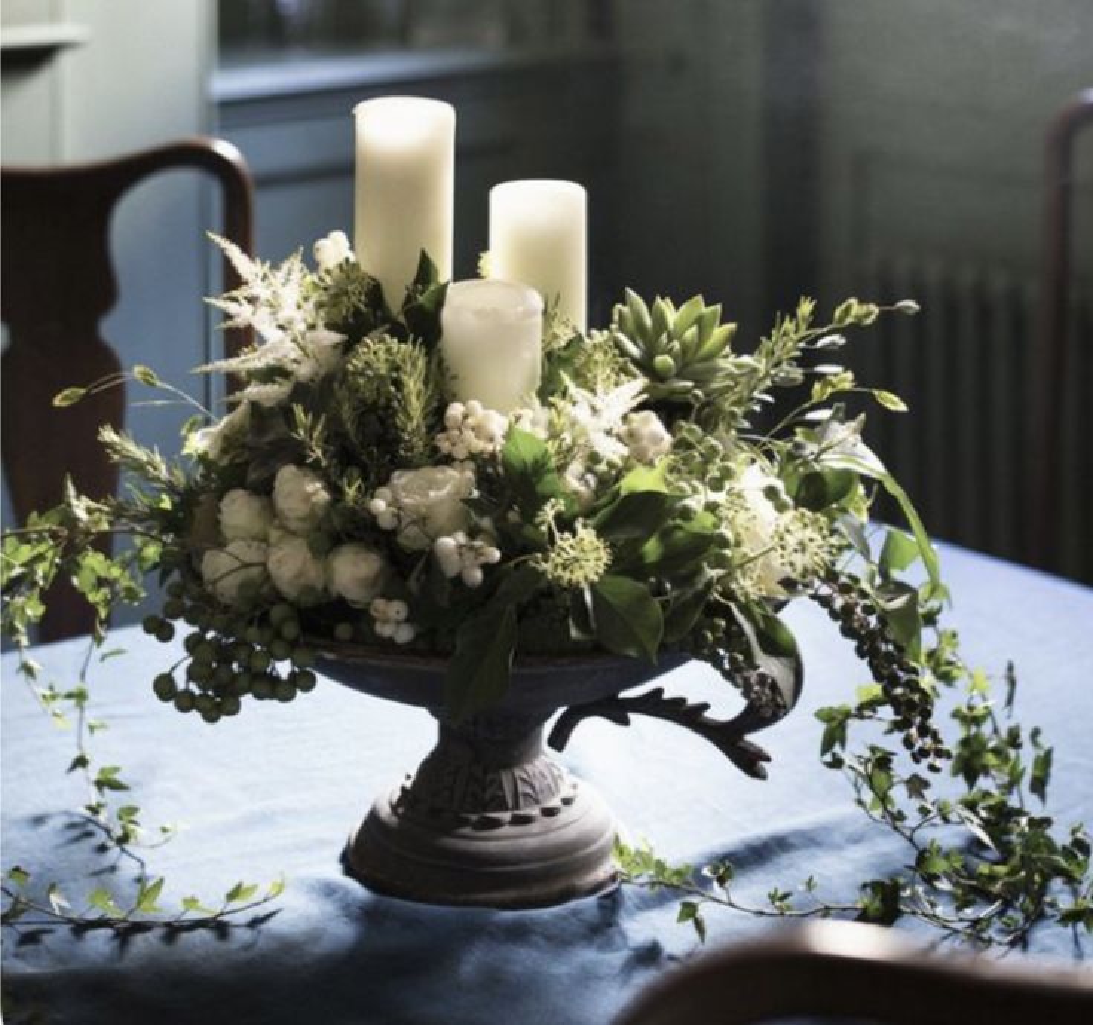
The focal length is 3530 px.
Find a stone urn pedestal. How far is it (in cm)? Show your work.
Position in the image: (501, 780)
Edges: (349, 838), (706, 709)
Size in pixels = √((706 − 349)² + (838 − 709)²) = 380 px
True size ≈ 28.6 cm
Distance = focal length × true size / size in pixels = 3530 × 28.6 / 380 = 265.7 cm
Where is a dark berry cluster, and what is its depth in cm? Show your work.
Position in the image: (885, 666)
Edges: (832, 575), (940, 770)
Size in pixels = √((940 − 832)² + (770 − 575)²) = 223 px
True size ≈ 16.4 cm
Distance = focal length × true size / size in pixels = 3530 × 16.4 / 223 = 259.6 cm
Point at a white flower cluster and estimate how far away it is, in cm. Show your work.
Position in the image: (287, 547)
Edges: (220, 529), (386, 575)
Size in pixels = √((386 − 220)² + (575 − 529)²) = 172 px
True size ≈ 12.4 cm
Distance = focal length × true size / size in pixels = 3530 × 12.4 / 172 = 254.5 cm
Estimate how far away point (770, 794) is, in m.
2.858
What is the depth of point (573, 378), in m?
2.658
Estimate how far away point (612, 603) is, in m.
2.475
